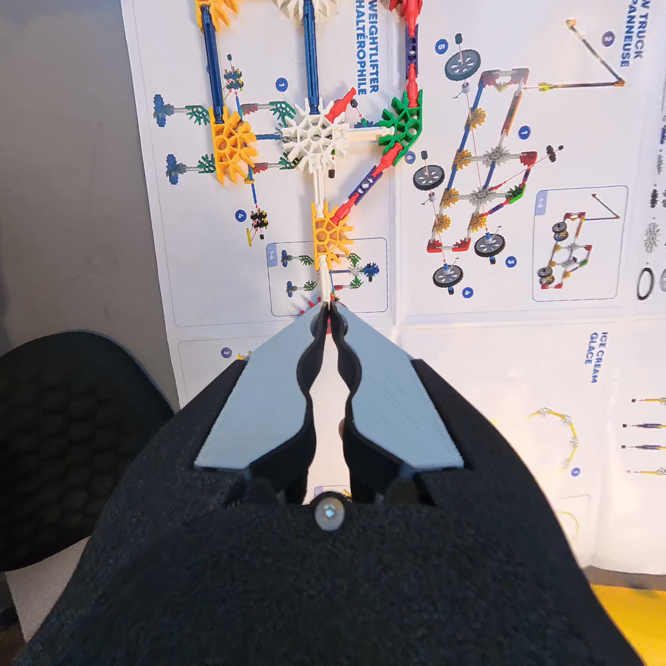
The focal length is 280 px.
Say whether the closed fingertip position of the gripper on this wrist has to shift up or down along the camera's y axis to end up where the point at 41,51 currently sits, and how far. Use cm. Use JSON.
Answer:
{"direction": "up", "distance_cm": 13.9}

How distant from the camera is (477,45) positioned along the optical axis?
0.497 feet

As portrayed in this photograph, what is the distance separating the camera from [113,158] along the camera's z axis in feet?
0.533

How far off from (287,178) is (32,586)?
349mm

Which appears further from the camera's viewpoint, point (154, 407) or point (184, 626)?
point (154, 407)

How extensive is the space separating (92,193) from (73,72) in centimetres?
6.2

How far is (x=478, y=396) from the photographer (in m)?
0.186

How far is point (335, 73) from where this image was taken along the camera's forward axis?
0.155m

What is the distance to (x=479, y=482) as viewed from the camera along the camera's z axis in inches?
2.39

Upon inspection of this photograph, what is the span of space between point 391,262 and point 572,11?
157mm

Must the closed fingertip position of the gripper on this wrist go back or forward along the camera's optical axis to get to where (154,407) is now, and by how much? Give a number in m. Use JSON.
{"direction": "forward", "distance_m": 0.027}

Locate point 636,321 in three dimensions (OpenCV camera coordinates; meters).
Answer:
(0.192, -0.007, 0.177)

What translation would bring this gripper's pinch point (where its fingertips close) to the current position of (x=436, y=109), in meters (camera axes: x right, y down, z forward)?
(0.058, -0.112, 0.005)

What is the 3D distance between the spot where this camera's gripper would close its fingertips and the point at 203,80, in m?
0.146

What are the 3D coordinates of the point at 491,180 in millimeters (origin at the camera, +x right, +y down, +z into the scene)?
(93, -89, 164)

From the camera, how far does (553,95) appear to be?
15.5cm

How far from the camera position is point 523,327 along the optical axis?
0.178 m

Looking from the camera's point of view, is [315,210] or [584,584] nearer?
[584,584]

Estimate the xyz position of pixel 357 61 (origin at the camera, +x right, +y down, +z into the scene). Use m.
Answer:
(0.013, -0.150, 0.154)

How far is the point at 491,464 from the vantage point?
0.210 feet

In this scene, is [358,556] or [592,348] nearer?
[358,556]

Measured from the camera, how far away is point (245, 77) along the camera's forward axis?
15.5 centimetres

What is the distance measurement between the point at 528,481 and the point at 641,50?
240 millimetres

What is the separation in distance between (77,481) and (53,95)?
0.750 ft

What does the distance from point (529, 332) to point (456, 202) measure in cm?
9.4
